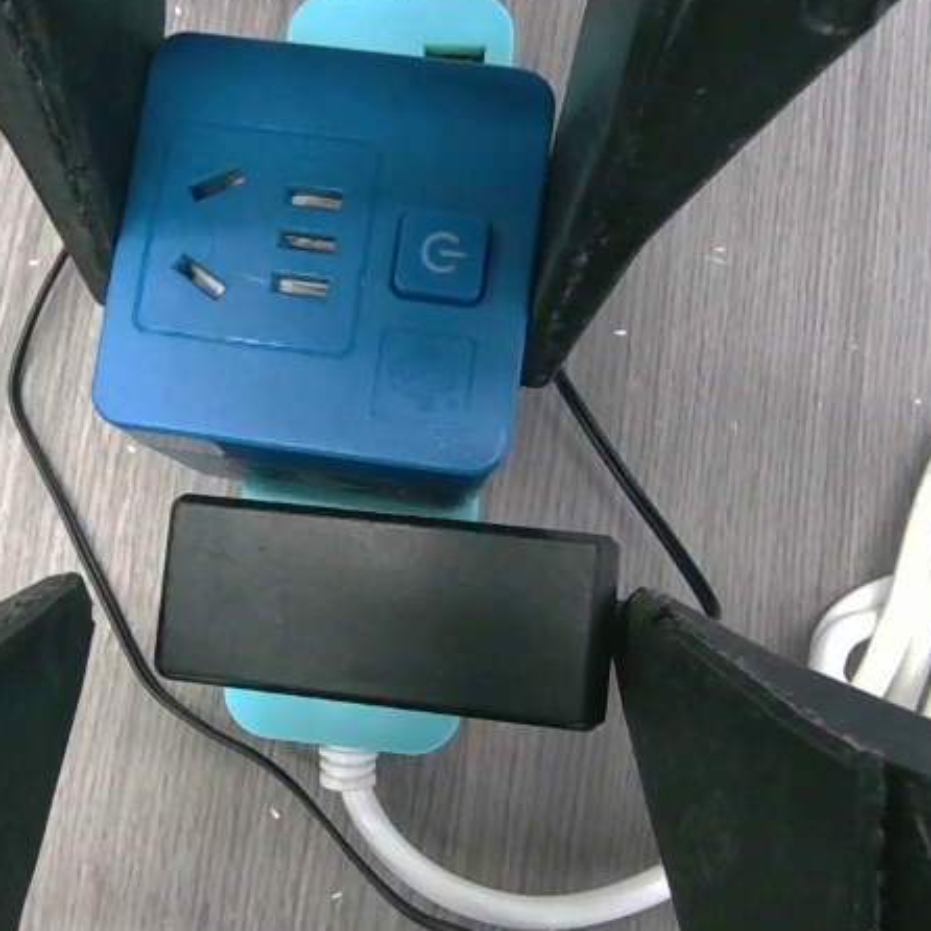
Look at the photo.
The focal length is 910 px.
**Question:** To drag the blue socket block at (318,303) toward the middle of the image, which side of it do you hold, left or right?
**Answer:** Right.

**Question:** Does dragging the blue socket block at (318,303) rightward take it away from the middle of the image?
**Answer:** No.

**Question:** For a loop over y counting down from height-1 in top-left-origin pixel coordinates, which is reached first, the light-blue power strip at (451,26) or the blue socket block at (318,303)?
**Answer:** The blue socket block.

